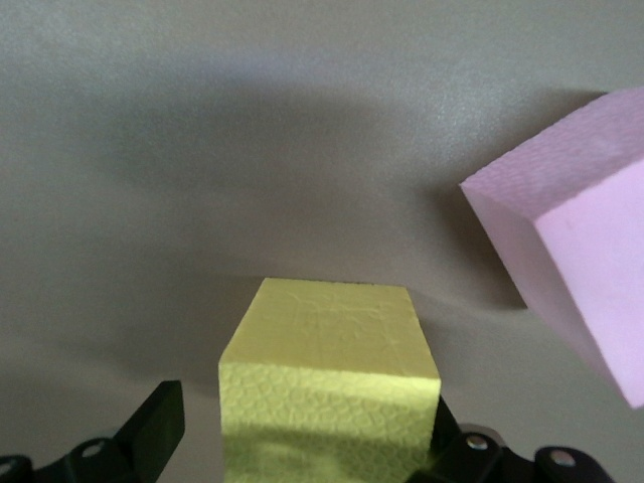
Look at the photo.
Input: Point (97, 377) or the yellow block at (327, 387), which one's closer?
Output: the yellow block at (327, 387)
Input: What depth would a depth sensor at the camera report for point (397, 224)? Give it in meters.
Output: 0.152m
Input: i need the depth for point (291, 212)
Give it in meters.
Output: 0.154m
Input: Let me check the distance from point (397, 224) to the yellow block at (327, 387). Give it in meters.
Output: 0.074m
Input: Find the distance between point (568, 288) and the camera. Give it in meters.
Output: 0.095m
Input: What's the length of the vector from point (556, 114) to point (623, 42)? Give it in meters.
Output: 0.029m
